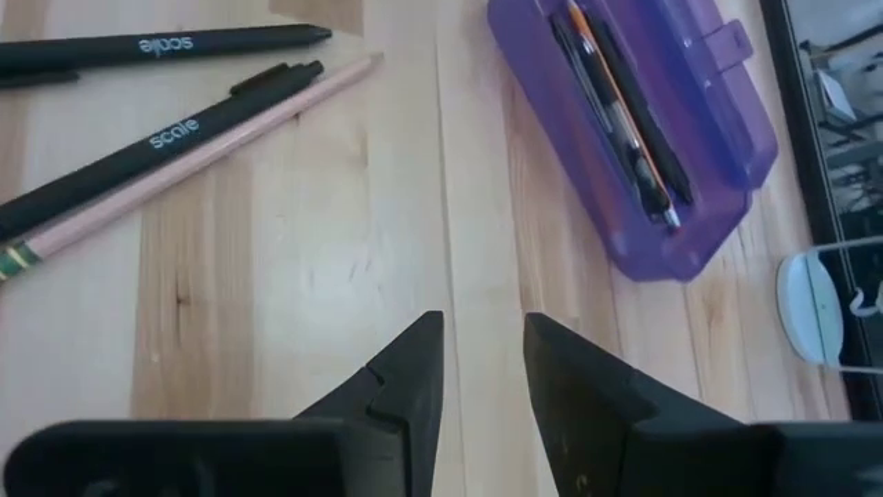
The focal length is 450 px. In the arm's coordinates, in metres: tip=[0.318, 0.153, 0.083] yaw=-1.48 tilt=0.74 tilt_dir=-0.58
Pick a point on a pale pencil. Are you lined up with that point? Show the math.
Pale pencil: at (69, 229)
Spot straight below the gripper: (350, 333)
Gap right in the picture ≈ -0.102 m
Gap up in the picture ≈ 0.032 m
Picture right, in the arm's axes = (cos(yaw), sin(yaw)) = (cos(-1.48), sin(-1.48)) = (0.091, -0.996)
Picture up, in the arm's axes = (-sin(yaw), cos(yaw)) = (0.996, 0.091)
Move = gap right × picture right + gap up × picture up = -0.102 × (0.091, -0.996) + 0.032 × (0.996, 0.091) = (0.023, 0.105) m
New position = tip + move = (0.318, 0.153) + (0.023, 0.105) = (0.341, 0.258) m
Length of the move = √(0.023² + 0.105²) = 0.107 m
Lined up (within 0.02 m)? 0.107 ≥ 0.02, so no
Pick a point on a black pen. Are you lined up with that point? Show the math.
Black pen: at (280, 82)
Spot straight below the gripper: (350, 333)
Gap right in the picture ≈ -0.038 m
Gap up in the picture ≈ 0.107 m
Picture right, in the arm's axes = (cos(yaw), sin(yaw)) = (cos(-1.48), sin(-1.48)) = (0.091, -0.996)
Picture up, in the arm's axes = (-sin(yaw), cos(yaw)) = (0.996, 0.091)
Move = gap right × picture right + gap up × picture up = -0.038 × (0.091, -0.996) + 0.107 × (0.996, 0.091) = (0.103, 0.048) m
New position = tip + move = (0.318, 0.153) + (0.103, 0.048) = (0.421, 0.201) m
Length of the move = √(0.103² + 0.048²) = 0.114 m
Lined up (within 0.02 m)? 0.114 ≥ 0.02, so no
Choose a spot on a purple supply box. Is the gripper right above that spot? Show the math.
Purple supply box: at (685, 50)
Spot straight below the gripper: (350, 333)
Gap right in the picture ≈ 0.234 m
Gap up in the picture ≈ 0.207 m
Picture right, in the arm's axes = (cos(yaw), sin(yaw)) = (cos(-1.48), sin(-1.48)) = (0.091, -0.996)
Picture up, in the arm's axes = (-sin(yaw), cos(yaw)) = (0.996, 0.091)
Move = gap right × picture right + gap up × picture up = 0.234 × (0.091, -0.996) + 0.207 × (0.996, 0.091) = (0.227, -0.214) m
New position = tip + move = (0.318, 0.153) + (0.227, -0.214) = (0.545, -0.061) m
Length of the move = √(0.227² + (-0.214)²) = 0.312 m
Lined up (within 0.02 m)? 0.312 ≥ 0.02, so no
